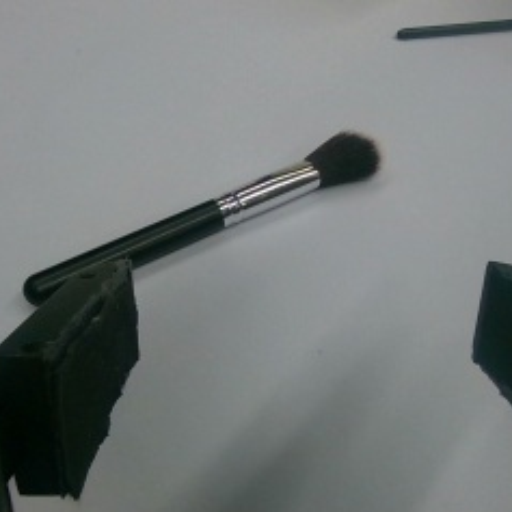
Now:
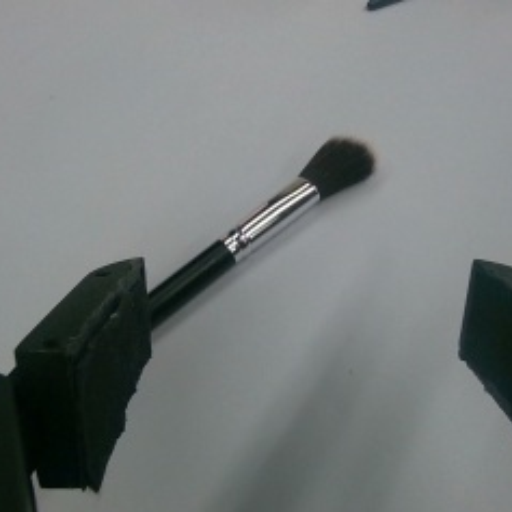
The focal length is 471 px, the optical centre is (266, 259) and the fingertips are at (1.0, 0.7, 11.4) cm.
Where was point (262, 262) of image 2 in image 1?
[254, 233]
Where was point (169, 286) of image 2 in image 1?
[148, 233]
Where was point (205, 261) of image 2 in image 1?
[192, 217]
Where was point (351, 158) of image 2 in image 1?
[357, 152]
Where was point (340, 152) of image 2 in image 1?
[348, 144]
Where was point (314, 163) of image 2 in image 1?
[321, 149]
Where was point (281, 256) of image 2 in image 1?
[277, 234]
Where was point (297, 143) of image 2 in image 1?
[303, 134]
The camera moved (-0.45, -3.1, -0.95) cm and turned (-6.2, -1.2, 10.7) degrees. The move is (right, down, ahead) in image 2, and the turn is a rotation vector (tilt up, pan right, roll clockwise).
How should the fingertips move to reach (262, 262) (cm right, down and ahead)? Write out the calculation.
Same point in image 1: (254, 233)
Lens distortion: small
Without the rotation = (254, 233) rotated by (6.2, 1.2, -10.7) degrees = (254, 183)
Parallax in y = 183 − 262 = -79 px
Pixels from centre = 183 − 259 = -76 px
Depth = (focal length × move down − pixels from centre × move ahead) / parallax = (471 × (-3.1) − (-76) × (-0.95)) / (-79) = (-1460.1 − 72.2) / (-79) = -1532.3 / (-79) = 19.4 cm
Right of the camera = (x − centre x) × depth / focal length = (262 − 266) × 19.4 / 471 = -0.2 cm
Down from the camera = (y − centre y) × depth / focal length = (262 − 259) × 19.4 / 471 = 0.1 cm
Offset = (right, down, depth) − fingertips = (-0.2, 0.1, 19.4) − (1.0, 0.7, 11.4) = (-1.2, -0.6, 8.0) cm
Would the fingertips close on that exact spot? no
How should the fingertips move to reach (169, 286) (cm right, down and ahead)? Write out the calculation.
Same point in image 1: (148, 233)
Lens distortion: small
Without the rotation = (148, 233) rotated by (6.2, 1.2, -10.7) degrees = (150, 204)
Parallax in y = 204 − 286 = -82 px
Pixels from centre = 204 − 259 = -55 px
Depth = (focal length × move down − pixels from centre × move ahead) / parallax = (471 × (-3.1) − (-55) × (-0.95)) / (-82) = (-1460.1 − 52.25) / (-82) = -1512.35 / (-82) = 18.4 cm
Right of the camera = (x − centre x) × depth / focal length = (169 − 266) × 18.4 / 471 = -3.8 cm
Down from the camera = (y − centre y) × depth / focal length = (286 − 259) × 18.4 / 471 = 1.1 cm
Offset = (right, down, depth) − fingertips = (-3.8, 1.1, 18.4) − (1.0, 0.7, 11.4) = (-4.8, 0.4, 7.0) cm
Would the fingertips close on that exact spot? no
